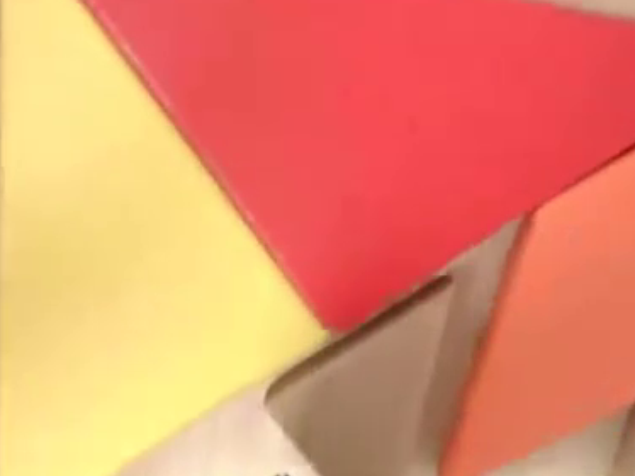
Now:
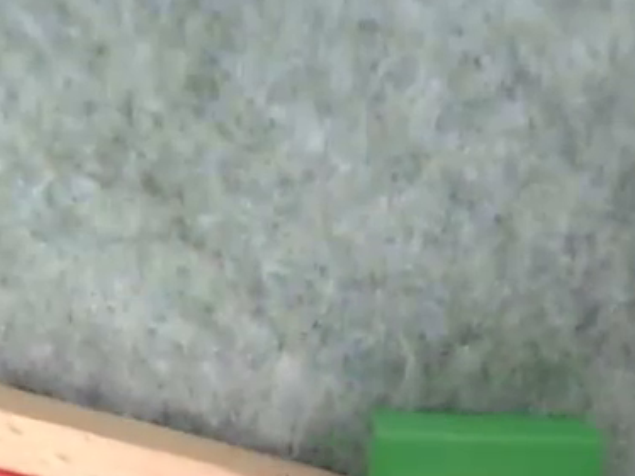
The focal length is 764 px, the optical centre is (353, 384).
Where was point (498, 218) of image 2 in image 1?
out of view
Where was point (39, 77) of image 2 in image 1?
out of view
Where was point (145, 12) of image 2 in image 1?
out of view
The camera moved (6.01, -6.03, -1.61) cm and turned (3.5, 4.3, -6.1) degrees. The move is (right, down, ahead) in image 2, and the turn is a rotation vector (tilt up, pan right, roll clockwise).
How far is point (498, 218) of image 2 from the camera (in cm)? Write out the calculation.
In image 1: out of view, so can't triangulate
Depth by eye ≈ 11.0 cm
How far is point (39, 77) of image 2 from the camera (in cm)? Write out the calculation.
In image 1: out of view, so can't triangulate
Depth by eye ≈ 10.4 cm
